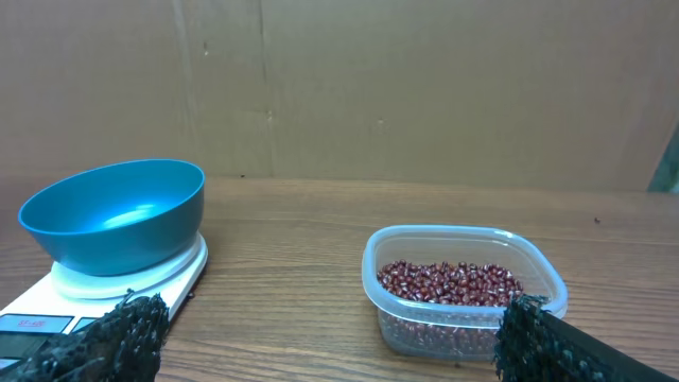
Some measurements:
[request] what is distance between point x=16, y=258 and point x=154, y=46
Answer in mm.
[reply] 366
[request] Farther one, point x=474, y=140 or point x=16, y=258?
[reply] point x=474, y=140
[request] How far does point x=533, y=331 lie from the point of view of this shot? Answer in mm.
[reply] 81
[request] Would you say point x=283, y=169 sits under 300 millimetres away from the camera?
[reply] no
